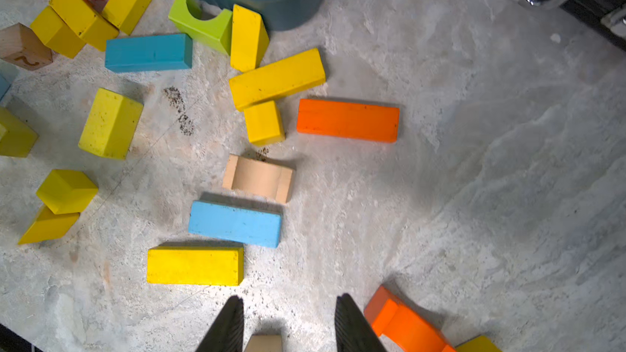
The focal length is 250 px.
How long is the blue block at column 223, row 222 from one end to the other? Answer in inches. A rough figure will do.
3 in.
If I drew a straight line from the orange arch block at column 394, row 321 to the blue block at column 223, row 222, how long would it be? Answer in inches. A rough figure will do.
6 in.
